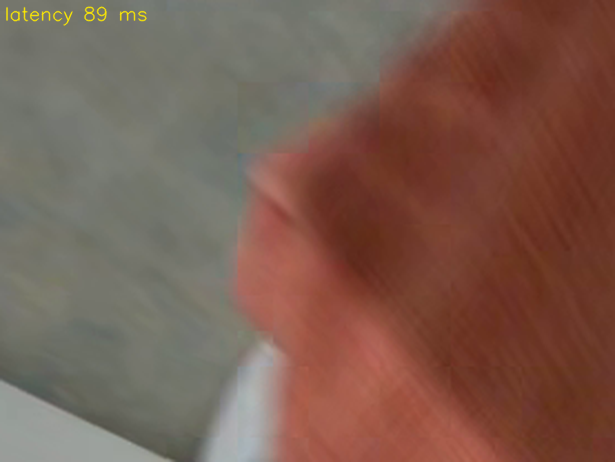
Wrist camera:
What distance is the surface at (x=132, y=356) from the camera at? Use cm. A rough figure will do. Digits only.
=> 53
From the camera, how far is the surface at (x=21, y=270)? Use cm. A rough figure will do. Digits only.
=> 51
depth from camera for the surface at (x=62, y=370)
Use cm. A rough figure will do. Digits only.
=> 52
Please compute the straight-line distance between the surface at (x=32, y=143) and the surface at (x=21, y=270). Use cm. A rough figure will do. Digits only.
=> 7
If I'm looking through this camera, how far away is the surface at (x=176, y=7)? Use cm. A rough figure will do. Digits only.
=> 49
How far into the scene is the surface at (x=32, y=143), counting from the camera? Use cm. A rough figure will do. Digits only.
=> 49
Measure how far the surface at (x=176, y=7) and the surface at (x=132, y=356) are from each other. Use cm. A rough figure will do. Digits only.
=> 20
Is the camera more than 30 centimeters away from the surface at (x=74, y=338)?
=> yes
